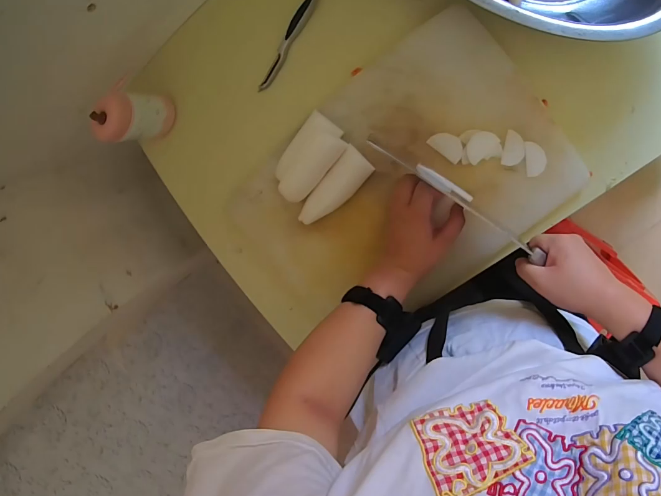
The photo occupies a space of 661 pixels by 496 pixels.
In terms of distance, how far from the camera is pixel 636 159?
41.2 cm

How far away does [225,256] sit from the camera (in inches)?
23.86

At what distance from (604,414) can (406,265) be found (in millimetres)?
283

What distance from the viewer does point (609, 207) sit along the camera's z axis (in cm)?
108.7

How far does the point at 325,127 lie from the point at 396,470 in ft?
1.26

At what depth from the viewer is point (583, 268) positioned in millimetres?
317

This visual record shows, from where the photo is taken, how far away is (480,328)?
39.1 cm

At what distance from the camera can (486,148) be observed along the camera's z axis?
44.0 cm

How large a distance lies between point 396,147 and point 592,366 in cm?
35.1

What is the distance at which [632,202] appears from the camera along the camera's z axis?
105.6cm

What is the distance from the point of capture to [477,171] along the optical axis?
460mm

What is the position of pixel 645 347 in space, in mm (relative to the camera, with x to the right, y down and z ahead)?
(291, 91, 260)

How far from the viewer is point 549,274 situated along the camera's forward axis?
1.106 feet

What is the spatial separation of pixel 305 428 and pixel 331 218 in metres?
0.28

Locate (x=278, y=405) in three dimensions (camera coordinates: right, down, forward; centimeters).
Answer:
(-5.6, 14.7, 34.3)

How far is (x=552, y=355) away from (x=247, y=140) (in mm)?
472

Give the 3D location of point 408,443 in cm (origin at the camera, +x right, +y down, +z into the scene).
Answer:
(4.5, 12.4, 21.7)

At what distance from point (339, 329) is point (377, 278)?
91 mm
